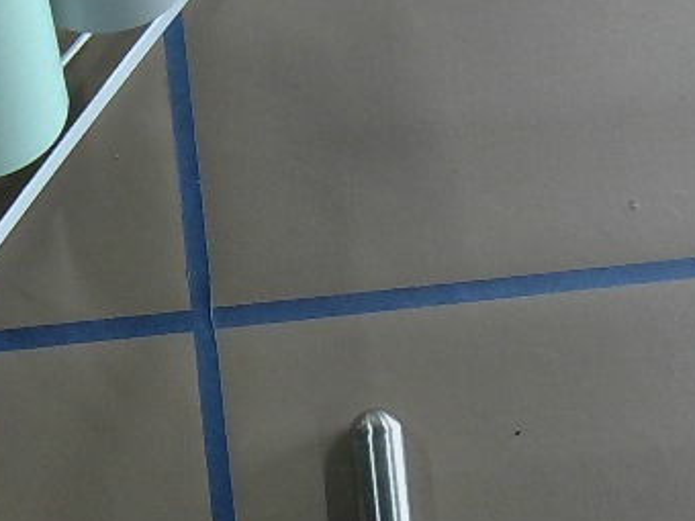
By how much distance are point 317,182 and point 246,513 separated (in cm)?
15.3

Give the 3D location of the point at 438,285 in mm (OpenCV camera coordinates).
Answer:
(42, 11, 437)

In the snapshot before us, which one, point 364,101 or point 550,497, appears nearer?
point 550,497

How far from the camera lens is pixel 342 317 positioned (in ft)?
1.413

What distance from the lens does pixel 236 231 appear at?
1.424 ft

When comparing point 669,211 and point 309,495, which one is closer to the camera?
point 309,495

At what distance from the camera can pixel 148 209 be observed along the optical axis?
43.2cm

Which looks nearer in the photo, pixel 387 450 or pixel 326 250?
pixel 387 450

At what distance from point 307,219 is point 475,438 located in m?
0.125

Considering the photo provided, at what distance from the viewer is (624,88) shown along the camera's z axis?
0.463 m

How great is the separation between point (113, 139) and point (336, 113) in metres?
0.103

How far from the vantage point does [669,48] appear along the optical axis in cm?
46.8

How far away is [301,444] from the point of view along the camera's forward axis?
0.418 meters

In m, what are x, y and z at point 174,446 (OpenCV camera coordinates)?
(-0.076, 0.082, 0.413)

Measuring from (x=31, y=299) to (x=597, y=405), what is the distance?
10.22 inches

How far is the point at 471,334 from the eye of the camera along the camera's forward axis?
1.424 ft

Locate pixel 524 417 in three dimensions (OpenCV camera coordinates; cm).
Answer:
(8.0, 7.1, 42.9)

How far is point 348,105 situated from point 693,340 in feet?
0.636

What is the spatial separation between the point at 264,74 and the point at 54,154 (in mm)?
102

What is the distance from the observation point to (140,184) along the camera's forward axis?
1.425 ft

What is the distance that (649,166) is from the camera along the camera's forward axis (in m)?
0.457
